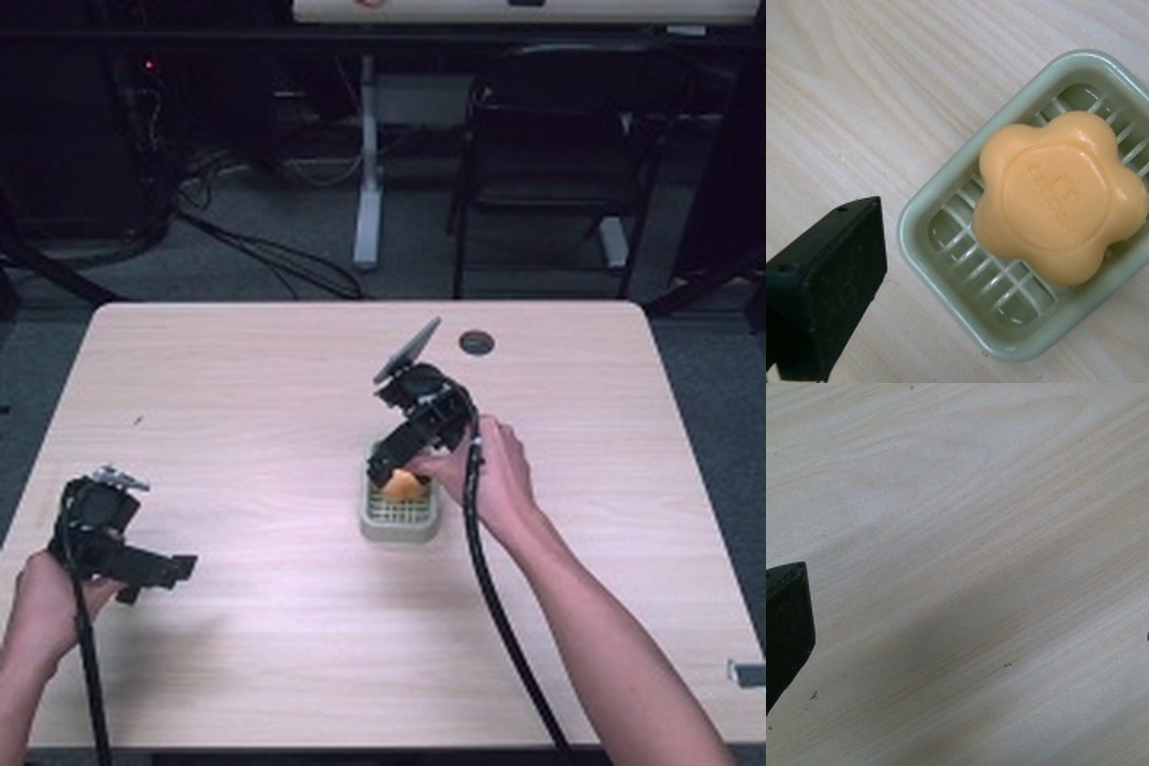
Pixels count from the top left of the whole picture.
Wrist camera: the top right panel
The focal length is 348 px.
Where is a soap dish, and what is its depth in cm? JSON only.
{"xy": [934, 209], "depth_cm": 15.8}
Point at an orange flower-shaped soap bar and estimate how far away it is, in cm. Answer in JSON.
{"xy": [1058, 195], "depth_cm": 12.2}
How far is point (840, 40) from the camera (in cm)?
19.4
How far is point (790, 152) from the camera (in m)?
0.198
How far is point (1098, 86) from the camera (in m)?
0.150
